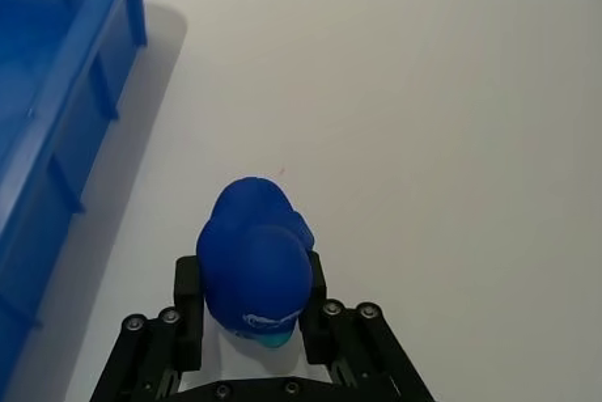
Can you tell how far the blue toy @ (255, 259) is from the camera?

roughly 14.8 cm

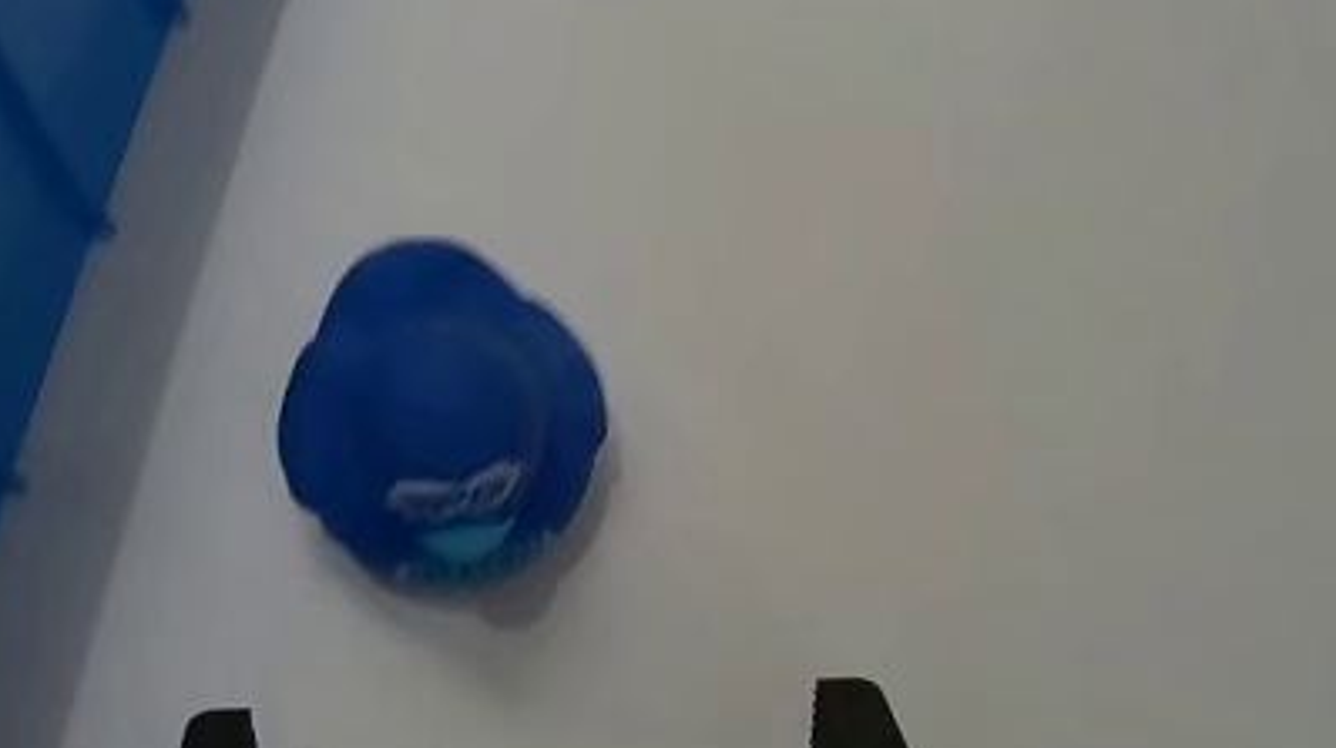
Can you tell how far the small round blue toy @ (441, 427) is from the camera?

roughly 16.6 cm

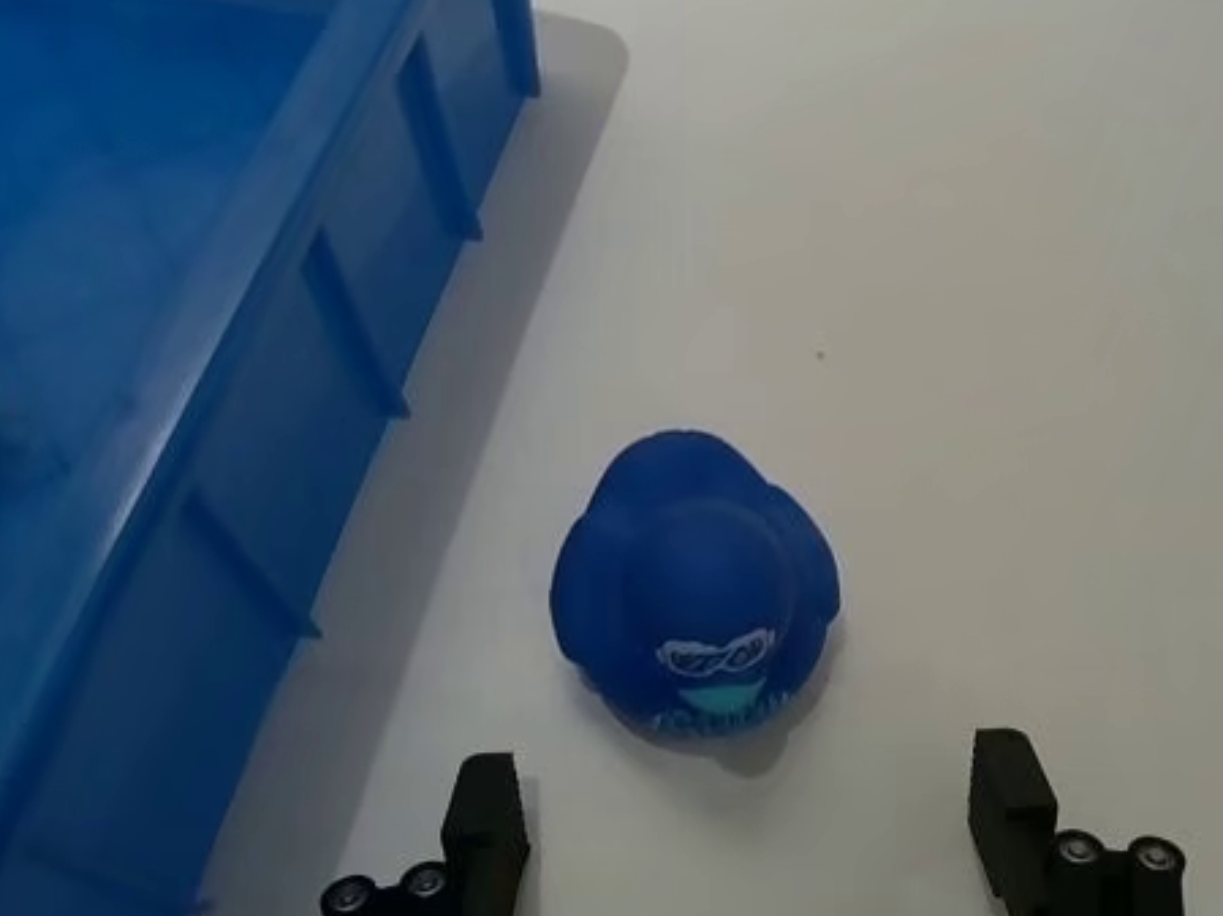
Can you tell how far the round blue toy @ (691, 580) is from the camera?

roughly 15.1 cm

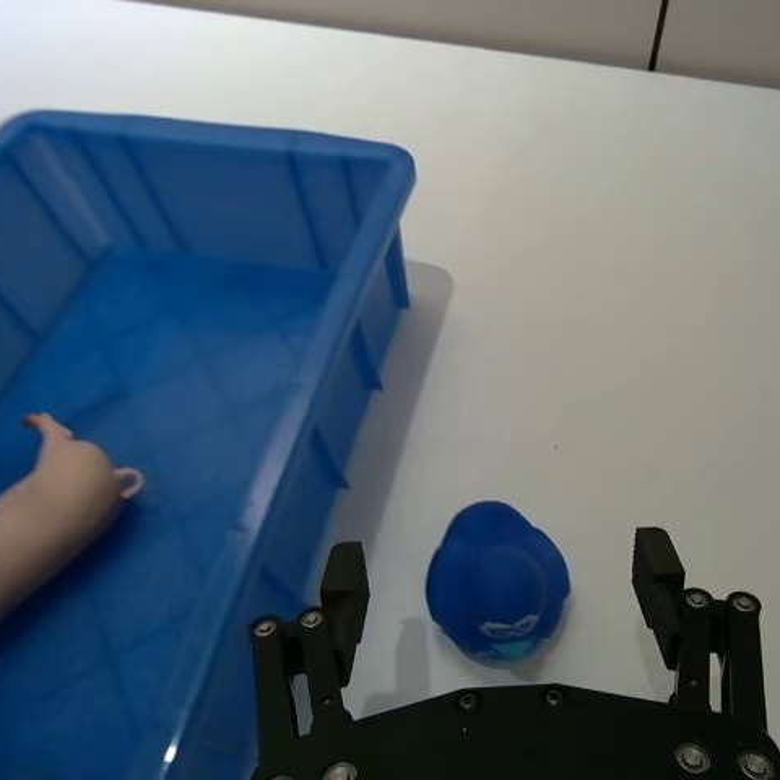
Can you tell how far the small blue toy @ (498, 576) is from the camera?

roughly 18.9 cm

